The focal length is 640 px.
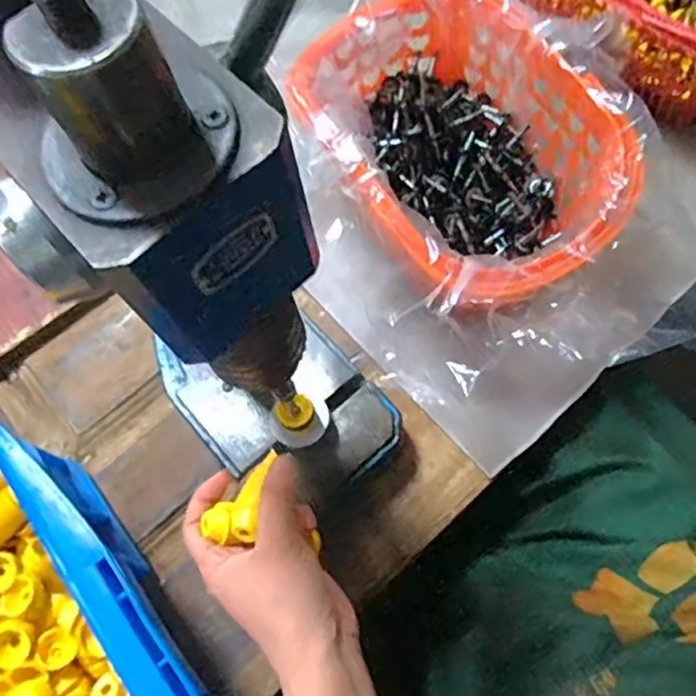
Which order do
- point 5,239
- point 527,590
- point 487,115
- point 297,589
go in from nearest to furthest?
point 5,239 < point 297,589 < point 527,590 < point 487,115

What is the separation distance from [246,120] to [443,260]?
0.252 metres

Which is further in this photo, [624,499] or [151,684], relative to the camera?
[624,499]

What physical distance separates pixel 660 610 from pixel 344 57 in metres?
0.481

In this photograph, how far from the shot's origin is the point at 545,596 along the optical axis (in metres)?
0.474

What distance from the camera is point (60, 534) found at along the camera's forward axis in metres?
0.398

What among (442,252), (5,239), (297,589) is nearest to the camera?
(5,239)

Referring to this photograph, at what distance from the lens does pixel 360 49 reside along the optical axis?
52.2 centimetres

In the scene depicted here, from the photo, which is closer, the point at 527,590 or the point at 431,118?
the point at 527,590

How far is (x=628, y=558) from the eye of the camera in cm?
48.7

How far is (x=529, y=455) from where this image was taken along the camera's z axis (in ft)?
1.773

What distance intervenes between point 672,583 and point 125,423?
438 mm

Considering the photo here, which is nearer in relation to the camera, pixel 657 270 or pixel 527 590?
pixel 527 590

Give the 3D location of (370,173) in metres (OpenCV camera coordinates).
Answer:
(0.016, -0.119, 0.427)

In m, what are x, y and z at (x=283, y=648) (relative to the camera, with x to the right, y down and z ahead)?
(-0.033, 0.156, 0.341)

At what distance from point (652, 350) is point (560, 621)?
20.7 centimetres

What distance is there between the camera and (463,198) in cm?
54.0

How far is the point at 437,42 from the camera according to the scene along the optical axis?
21.12 inches

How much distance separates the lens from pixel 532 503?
21.00 inches

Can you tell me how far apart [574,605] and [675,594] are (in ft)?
0.224

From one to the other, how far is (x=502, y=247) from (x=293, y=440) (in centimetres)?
23.8

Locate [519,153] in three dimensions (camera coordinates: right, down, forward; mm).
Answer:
(149, -168, 538)

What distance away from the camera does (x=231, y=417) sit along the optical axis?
0.477 meters
